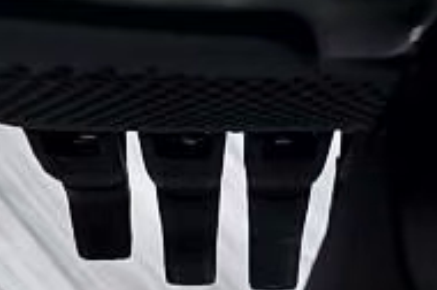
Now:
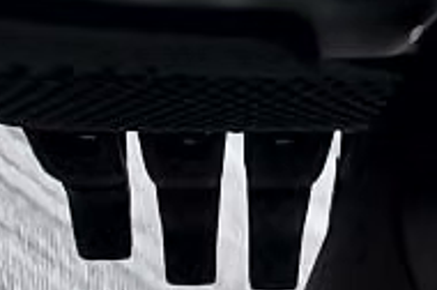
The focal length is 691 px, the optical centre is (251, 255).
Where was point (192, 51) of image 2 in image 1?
on the gripper
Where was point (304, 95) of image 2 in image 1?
on the gripper
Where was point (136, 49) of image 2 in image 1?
on the gripper
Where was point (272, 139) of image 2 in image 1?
on the gripper
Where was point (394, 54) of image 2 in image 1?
on the gripper
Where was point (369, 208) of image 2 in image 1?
on the gripper
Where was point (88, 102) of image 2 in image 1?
on the gripper
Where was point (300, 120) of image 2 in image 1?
on the gripper
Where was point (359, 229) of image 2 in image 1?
on the gripper
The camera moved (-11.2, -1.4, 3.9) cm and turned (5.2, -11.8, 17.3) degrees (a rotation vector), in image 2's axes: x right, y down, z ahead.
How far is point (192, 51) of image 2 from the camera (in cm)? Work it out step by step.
Same point in image 1: it moves with the camera, so can't triangulate
Depth by eye: about 6.2 cm
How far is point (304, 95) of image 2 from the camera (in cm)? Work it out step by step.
Same point in image 1: it moves with the camera, so can't triangulate
Depth by eye: about 7.2 cm
